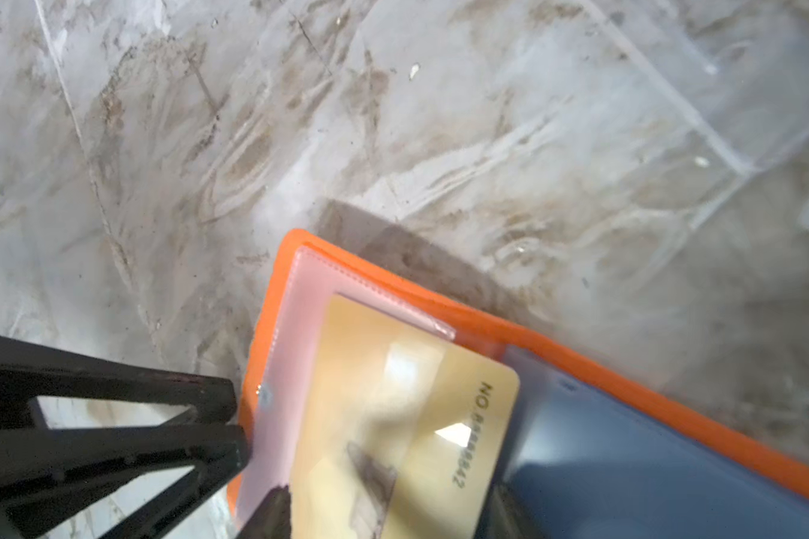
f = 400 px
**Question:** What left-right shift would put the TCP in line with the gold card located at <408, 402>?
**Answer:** right: 0.5cm

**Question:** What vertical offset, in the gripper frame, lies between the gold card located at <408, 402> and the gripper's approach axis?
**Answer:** up: 1.6cm

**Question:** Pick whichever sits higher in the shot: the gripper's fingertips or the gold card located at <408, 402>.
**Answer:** the gold card located at <408, 402>

